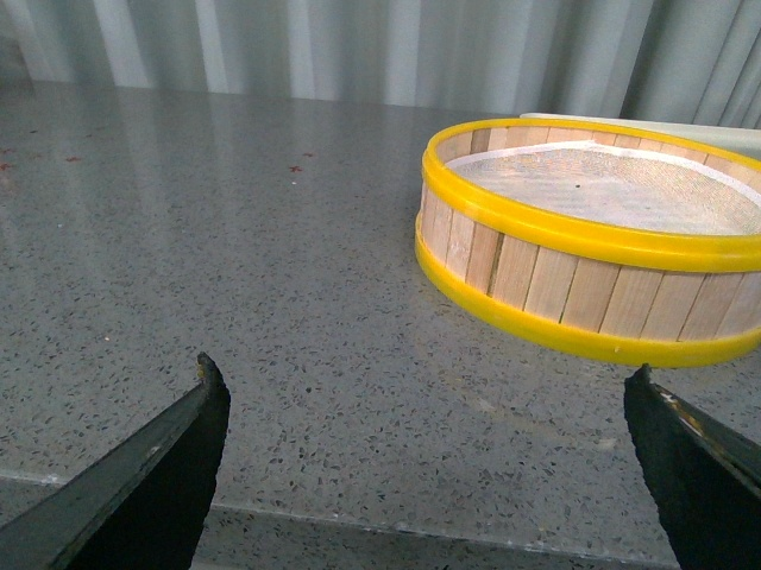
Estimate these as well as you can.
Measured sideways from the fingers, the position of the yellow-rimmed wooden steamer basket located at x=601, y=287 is 90 millimeters right.
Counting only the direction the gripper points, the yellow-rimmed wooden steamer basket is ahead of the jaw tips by 106 millimeters.
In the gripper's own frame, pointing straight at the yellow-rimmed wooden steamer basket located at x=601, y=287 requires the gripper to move down.
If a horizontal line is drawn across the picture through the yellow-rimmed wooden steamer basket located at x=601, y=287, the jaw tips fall below it.
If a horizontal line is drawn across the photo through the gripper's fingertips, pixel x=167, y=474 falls below it.
